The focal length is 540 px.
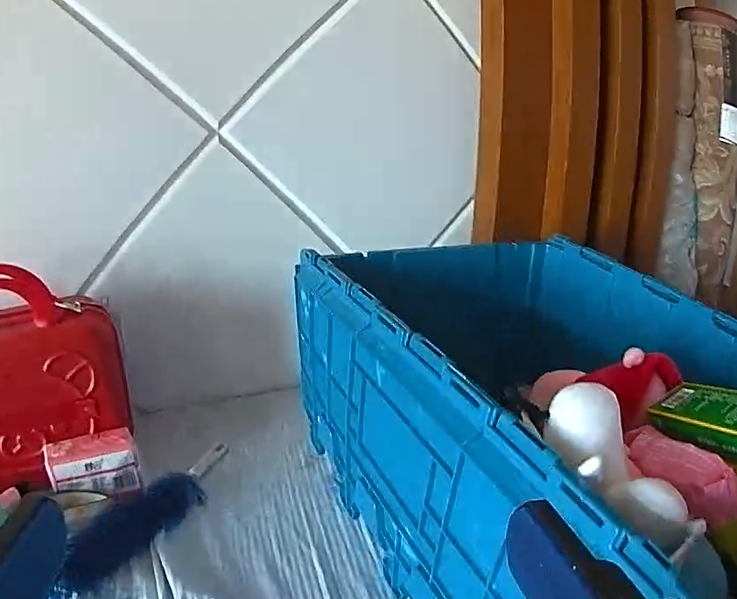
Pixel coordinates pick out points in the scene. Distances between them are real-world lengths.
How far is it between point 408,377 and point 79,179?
0.53 meters

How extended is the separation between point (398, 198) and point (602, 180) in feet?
1.32

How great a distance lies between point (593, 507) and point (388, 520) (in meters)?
0.28

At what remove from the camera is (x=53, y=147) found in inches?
24.04

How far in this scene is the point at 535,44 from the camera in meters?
0.81

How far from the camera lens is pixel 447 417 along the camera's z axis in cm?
36.1

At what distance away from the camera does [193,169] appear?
72.0 cm

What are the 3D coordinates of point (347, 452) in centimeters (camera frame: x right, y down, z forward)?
(-2.0, 16.1, 55.6)

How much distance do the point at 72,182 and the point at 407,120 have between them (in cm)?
52.9

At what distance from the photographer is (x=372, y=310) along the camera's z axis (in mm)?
471

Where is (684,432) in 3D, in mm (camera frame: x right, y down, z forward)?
(250, 95, 359)

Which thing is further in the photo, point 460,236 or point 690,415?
point 460,236

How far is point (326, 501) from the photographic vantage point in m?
0.65

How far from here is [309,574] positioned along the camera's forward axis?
53.4 centimetres

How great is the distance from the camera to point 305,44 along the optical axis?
2.409ft

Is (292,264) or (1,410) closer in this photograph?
(1,410)

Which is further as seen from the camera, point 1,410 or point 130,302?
point 130,302

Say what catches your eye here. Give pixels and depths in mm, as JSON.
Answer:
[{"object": "blue crate", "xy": [424, 455], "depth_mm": 388}]
